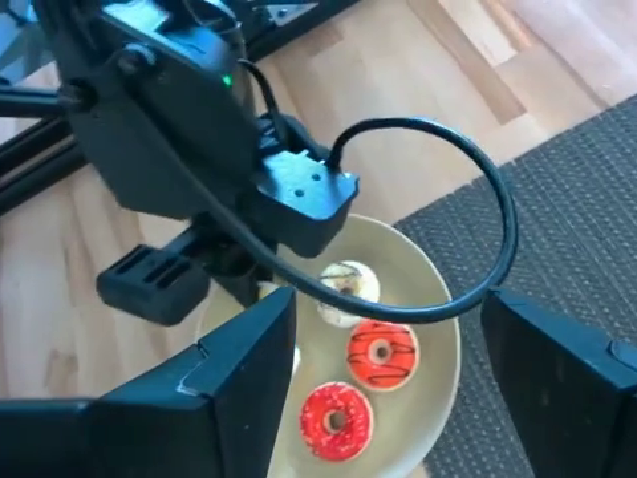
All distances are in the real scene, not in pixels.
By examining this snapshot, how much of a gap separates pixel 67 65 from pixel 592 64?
35.6cm

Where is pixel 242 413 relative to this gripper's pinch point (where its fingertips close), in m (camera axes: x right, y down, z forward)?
(-0.032, 0.008, -0.042)

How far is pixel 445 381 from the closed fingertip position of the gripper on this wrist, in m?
0.19

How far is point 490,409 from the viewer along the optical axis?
0.27 m

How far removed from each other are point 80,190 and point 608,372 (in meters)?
0.52

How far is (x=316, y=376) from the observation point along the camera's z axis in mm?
316

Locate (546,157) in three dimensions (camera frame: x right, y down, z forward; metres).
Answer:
(0.172, -0.062, 0.312)

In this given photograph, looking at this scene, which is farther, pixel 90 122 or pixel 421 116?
pixel 421 116

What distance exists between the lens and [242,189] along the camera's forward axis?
18.9 cm

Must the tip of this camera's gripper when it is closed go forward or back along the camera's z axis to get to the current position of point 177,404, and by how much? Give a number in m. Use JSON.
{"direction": "back", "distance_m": 0.052}

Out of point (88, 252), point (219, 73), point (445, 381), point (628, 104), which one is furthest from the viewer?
point (88, 252)

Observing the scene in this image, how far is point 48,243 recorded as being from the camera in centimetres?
46.9

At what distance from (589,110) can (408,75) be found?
153 mm

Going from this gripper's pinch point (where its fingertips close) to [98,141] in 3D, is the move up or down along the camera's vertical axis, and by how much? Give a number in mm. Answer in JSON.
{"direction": "up", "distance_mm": 54}

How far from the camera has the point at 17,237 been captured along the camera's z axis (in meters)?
0.49

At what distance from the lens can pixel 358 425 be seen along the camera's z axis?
28.0 centimetres

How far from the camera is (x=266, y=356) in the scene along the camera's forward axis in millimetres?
77

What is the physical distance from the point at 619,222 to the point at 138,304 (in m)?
0.30

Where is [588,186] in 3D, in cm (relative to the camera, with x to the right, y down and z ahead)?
(19.5, -3.8, 29.4)

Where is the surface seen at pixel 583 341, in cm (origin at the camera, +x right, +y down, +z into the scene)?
(4.7, 1.8, 7.2)

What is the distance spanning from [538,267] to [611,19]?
22.0 centimetres

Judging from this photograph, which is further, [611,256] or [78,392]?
[78,392]

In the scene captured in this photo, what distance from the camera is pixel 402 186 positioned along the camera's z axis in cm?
34.7

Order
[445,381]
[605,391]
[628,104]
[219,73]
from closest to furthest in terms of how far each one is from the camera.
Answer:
[605,391] → [219,73] → [445,381] → [628,104]

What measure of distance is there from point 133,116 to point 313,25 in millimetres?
336

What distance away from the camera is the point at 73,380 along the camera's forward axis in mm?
399

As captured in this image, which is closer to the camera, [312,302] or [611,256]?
[611,256]
